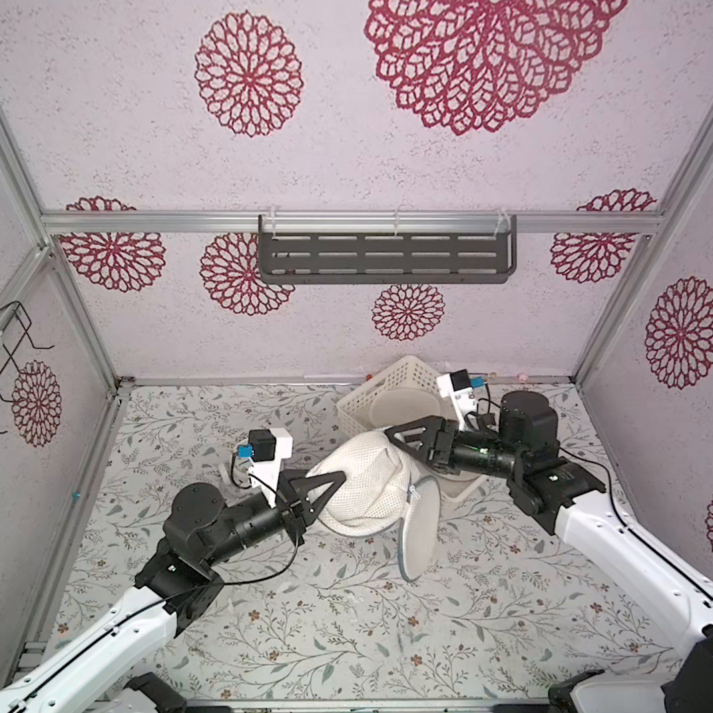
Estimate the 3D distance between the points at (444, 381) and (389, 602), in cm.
42.0
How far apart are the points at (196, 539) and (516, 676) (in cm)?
60.1
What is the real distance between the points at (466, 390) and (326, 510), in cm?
25.9
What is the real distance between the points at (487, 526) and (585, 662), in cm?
27.6
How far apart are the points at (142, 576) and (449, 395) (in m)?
0.464
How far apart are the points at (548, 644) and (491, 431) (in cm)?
43.4
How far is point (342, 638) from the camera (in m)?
0.846
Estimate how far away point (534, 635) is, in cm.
85.1
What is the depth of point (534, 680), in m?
0.807
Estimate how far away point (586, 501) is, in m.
0.557
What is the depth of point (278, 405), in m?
1.192
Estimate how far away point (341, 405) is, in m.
1.089
